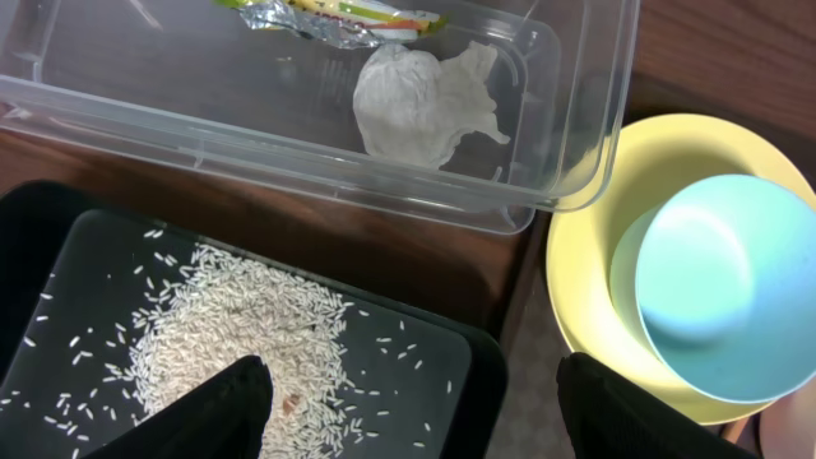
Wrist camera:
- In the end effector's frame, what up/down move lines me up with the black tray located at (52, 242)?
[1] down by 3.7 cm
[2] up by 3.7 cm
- [1] down by 3.7 cm
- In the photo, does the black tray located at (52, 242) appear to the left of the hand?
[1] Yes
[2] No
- [1] Yes
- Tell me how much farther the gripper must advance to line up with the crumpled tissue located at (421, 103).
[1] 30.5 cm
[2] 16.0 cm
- [2] 16.0 cm
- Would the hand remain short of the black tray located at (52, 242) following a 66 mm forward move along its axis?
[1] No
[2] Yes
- [2] Yes
